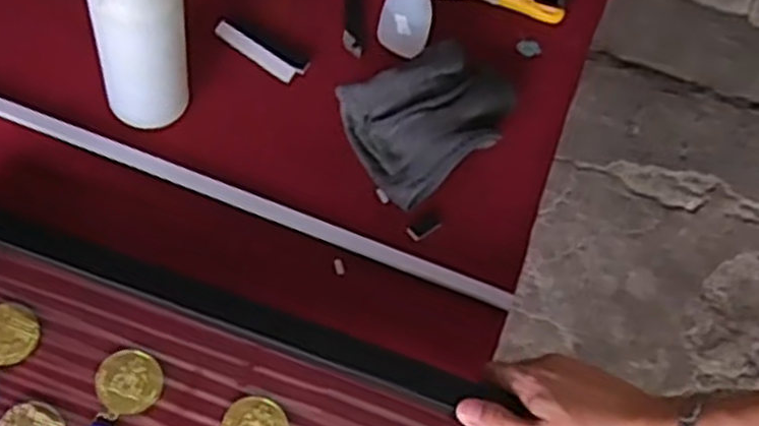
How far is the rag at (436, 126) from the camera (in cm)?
68.7
